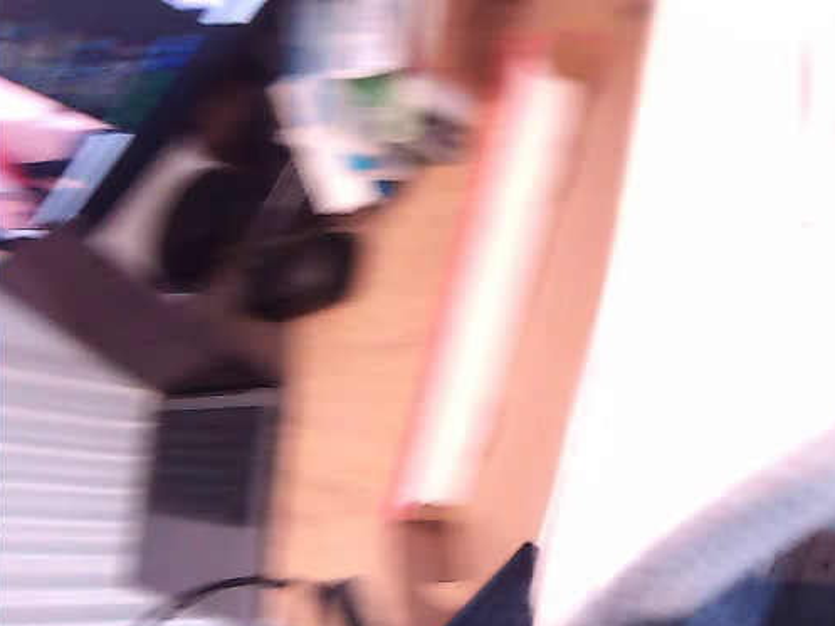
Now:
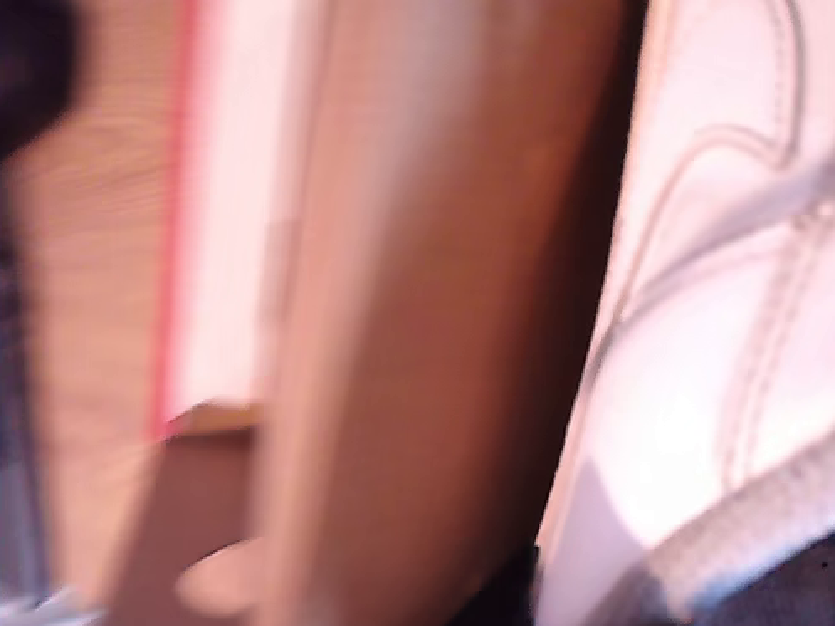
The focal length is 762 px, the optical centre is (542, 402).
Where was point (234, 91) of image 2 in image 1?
[481, 315]
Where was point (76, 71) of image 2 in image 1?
[351, 272]
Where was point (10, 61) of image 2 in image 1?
[313, 261]
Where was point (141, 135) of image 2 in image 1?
[391, 318]
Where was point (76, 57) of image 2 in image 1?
[353, 264]
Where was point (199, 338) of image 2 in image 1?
[430, 448]
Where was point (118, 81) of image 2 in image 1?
[380, 283]
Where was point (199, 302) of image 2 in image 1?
[435, 428]
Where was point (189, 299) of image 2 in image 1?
[429, 425]
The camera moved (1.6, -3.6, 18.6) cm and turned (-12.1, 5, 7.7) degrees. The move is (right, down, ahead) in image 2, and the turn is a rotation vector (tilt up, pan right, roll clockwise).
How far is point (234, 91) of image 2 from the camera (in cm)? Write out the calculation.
Same point in image 1: (481, 315)
Lens distortion: small
Corrected for the turn = (481, 315) rotated by (12.1, -5, -7.7) degrees = (386, 158)
Shift in x = 386 - 234 = 152 px
Pixels from centre = 386 - 542 = -156 px
Depth = (focal length * move right - pixels from centre * move ahead) / shift = (762 * 1.6 - (-156) * 18.6) / 152 = (1219.2 - (-2901.6)) / 152 = 4120.8 / 152 = 27.1 cm
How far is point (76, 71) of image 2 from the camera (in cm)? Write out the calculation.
Same point in image 1: (351, 272)
Lens distortion: small
Corrected for the turn = (351, 272) rotated by (12.1, -5, -7.7) degrees = (236, 126)
Shift in x = 236 - 76 = 160 px
Pixels from centre = 236 - 542 = -306 px
Depth = (focal length * move right - pixels from centre * move ahead) / shift = (762 * 1.6 - (-306) * 18.6) / 160 = (1219.2 - (-5691.6)) / 160 = 6910.8 / 160 = 43.2 cm
